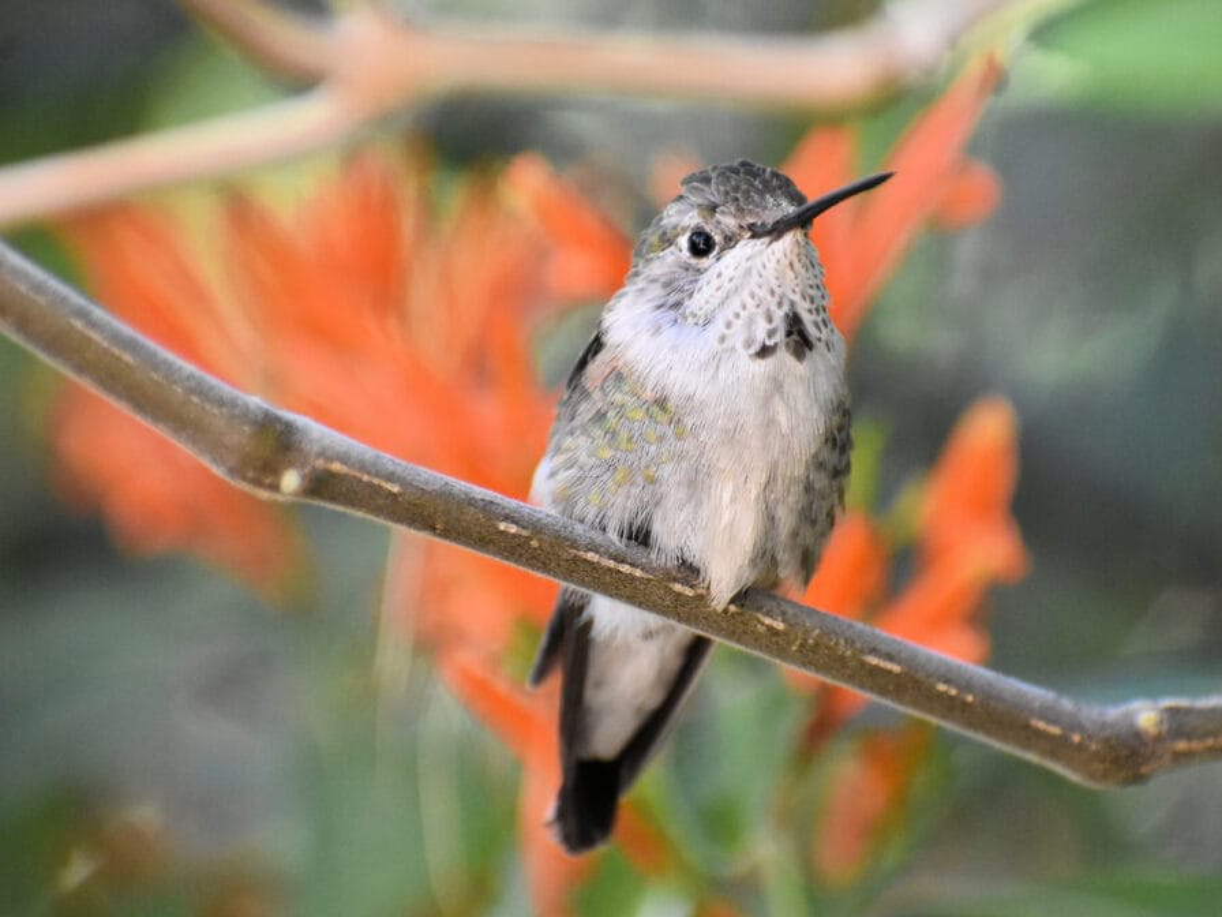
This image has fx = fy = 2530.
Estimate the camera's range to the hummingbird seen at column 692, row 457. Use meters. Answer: 0.278
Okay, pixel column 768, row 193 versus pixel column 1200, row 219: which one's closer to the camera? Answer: pixel column 768, row 193
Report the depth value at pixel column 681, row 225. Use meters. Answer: 0.273
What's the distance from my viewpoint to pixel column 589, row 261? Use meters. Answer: 0.296
